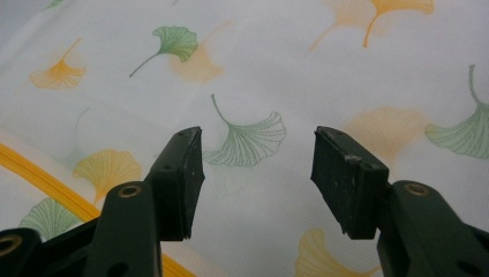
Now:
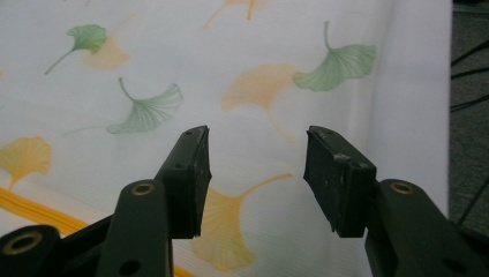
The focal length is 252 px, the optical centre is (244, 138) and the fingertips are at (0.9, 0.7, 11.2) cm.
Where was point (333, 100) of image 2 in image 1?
[484, 171]
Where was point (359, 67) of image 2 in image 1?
out of view
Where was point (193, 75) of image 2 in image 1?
[298, 105]
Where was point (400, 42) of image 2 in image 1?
out of view
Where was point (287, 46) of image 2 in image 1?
[417, 89]
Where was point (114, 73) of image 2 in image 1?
[206, 87]
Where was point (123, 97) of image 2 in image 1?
[217, 119]
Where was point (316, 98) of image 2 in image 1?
[459, 163]
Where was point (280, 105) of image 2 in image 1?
[409, 162]
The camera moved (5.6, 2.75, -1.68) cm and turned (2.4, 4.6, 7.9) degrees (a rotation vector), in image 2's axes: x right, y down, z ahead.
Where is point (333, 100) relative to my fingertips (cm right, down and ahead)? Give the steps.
Match in image 1: (484, 171)
Lens distortion: small
Without the rotation = (484, 171) rotated by (-2.4, -4.6, -7.9) degrees = (452, 149)
Disparity in x = 452 - 333 = 119 px
Pixels from centre = 452 - 244 = 208 px
Depth = (focal length * move right - pixels from centre * move ahead) / disparity = (252 * 5.6 - 208 * (-1.68)) / 119 = (1411.2 - (-349.44)) / 119 = 1760.64 / 119 = 14.8 cm
Right of the camera = (x - centre x) * depth / focal length = (333 - 244) * 14.8 / 252 = 5.2 cm
Down from the camera = (y - centre y) * depth / focal length = (100 - 138) * 14.8 / 252 = -2.2 cm
From the fingertips = (right, down, depth) - fingertips = (5.2, -2.2, 14.8) - (0.9, 0.7, 11.2) = (4.3, -2.9, 3.6) cm
Between the fingers? no
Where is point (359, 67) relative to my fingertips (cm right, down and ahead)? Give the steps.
Match in image 1: out of view, so can't triangulate
Depth by eye: about 15.4 cm
Right of the camera = (x - centre x) * depth / focal length = (359 - 244) * 15.4 / 252 = 7.0 cm
Down from the camera = (y - centre y) * depth / focal length = (67 - 138) * 15.4 / 252 = -4.3 cm
From the fingertips = (right, down, depth) - fingertips = (7.0, -4.3, 15.4) - (0.9, 0.7, 11.2) = (6.1, -5.0, 4.2) cm
Between the fingers? no
